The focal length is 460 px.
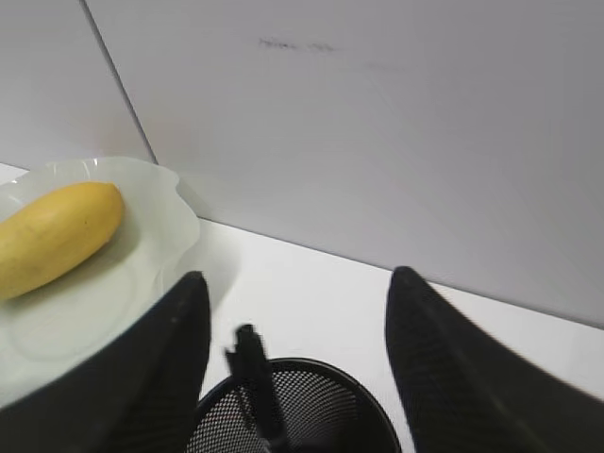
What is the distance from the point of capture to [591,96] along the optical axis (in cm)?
19.2

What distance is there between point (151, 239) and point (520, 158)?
10.83 inches

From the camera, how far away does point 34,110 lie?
395mm

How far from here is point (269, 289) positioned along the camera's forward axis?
1.092ft

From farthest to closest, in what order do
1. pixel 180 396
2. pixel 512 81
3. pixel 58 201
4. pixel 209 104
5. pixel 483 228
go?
pixel 58 201, pixel 209 104, pixel 483 228, pixel 512 81, pixel 180 396

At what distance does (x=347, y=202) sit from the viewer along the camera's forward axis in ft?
0.997

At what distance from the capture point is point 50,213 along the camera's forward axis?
0.330m

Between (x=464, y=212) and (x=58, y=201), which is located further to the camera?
(x=58, y=201)

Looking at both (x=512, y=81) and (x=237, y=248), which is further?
(x=237, y=248)

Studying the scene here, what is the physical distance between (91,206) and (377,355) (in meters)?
0.231

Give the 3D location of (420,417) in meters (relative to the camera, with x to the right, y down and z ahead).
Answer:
(0.024, 0.043, 0.096)

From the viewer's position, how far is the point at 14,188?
0.381m

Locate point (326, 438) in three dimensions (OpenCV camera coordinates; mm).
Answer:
(10, 109, 223)

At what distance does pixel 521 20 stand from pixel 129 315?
11.71 inches

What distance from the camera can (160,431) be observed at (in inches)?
3.28

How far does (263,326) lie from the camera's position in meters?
0.311

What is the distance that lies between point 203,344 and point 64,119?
0.339 m
